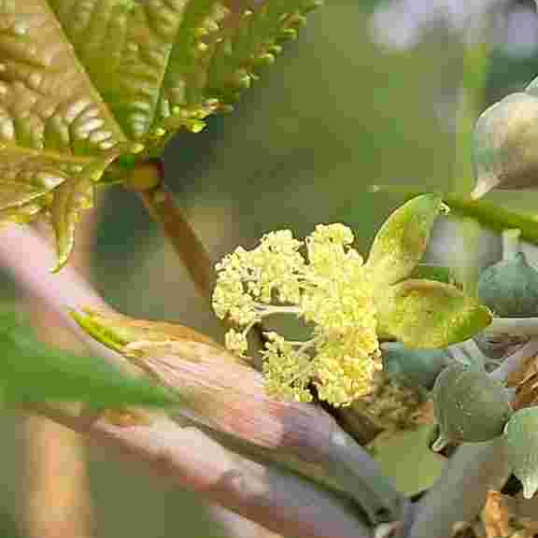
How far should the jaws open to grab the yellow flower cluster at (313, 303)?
2.2 cm
